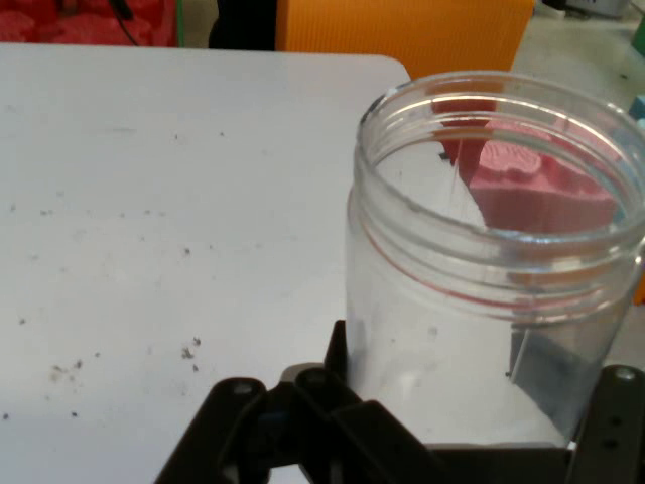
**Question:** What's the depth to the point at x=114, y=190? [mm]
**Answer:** 498 mm

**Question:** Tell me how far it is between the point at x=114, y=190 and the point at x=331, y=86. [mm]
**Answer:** 272 mm

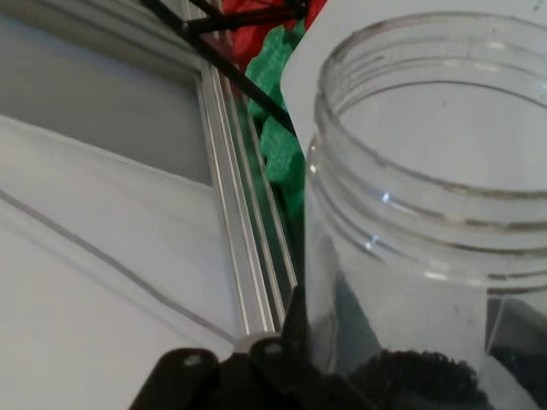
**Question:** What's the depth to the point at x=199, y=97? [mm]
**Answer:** 1079 mm

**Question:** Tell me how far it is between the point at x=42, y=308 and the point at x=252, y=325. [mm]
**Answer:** 214 mm

